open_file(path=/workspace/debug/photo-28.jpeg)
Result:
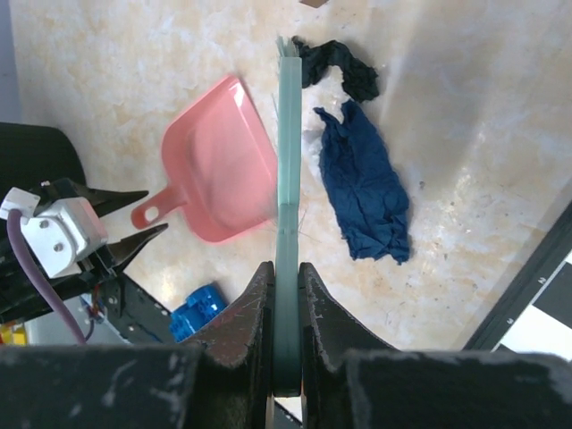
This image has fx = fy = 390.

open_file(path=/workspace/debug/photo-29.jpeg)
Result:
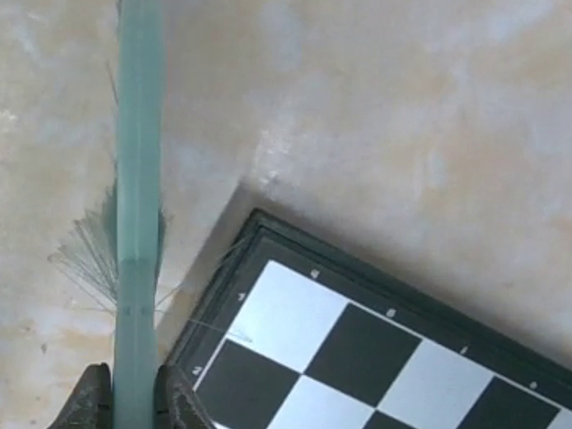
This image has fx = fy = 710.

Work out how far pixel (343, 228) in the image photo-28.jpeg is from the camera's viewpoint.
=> 318 mm
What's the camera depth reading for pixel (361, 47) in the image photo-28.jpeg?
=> 289 mm
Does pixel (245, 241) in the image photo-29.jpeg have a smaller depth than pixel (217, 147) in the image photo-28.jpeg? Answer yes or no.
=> Yes
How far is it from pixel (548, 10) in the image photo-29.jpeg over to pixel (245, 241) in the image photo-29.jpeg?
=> 141 mm
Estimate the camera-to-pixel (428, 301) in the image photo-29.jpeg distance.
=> 290 mm
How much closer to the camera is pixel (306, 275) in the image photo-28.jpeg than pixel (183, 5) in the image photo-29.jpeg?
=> 136 mm
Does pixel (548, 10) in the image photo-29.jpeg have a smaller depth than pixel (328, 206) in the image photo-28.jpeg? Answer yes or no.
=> Yes
